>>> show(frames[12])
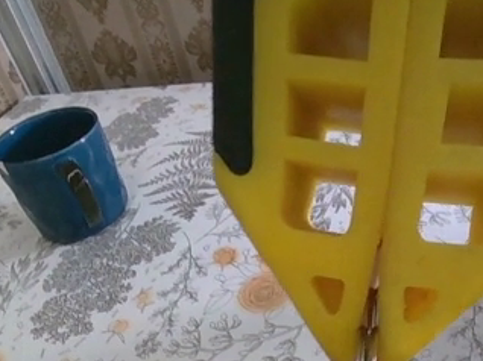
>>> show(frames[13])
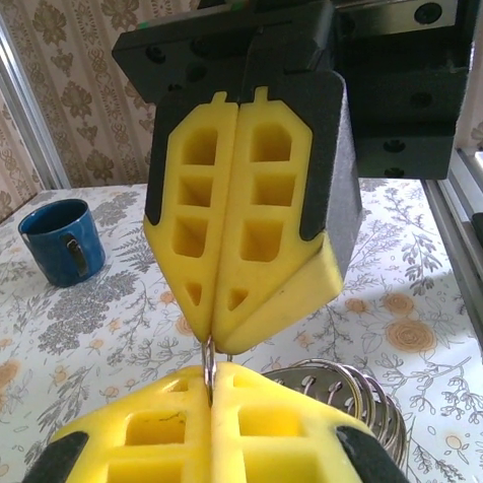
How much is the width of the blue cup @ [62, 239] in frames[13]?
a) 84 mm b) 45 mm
a
